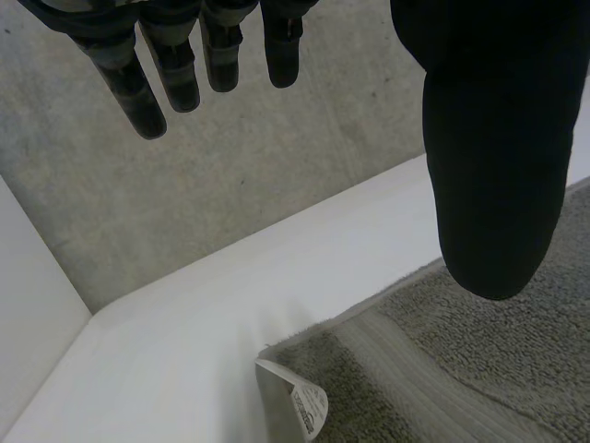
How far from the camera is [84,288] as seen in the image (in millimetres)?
662

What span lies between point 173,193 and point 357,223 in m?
0.34

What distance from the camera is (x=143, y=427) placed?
0.945ft

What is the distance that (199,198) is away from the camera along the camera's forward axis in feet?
2.22

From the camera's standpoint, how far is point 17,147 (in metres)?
0.60

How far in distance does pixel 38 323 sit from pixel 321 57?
0.64 meters

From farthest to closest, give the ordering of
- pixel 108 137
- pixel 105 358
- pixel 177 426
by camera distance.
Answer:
1. pixel 108 137
2. pixel 105 358
3. pixel 177 426

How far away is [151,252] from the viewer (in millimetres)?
677

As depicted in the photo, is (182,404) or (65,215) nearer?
(182,404)

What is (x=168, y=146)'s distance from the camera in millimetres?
648

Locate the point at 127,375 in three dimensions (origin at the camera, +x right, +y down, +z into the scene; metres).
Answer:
(-0.180, 0.161, 0.383)

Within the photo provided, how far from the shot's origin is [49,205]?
0.62 metres

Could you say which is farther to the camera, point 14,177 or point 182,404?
point 14,177

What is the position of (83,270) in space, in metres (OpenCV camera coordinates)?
(-0.388, 0.085, 0.657)

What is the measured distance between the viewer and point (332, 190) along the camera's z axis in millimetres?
732

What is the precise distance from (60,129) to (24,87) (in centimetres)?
8.0

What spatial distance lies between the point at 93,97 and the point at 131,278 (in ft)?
1.07
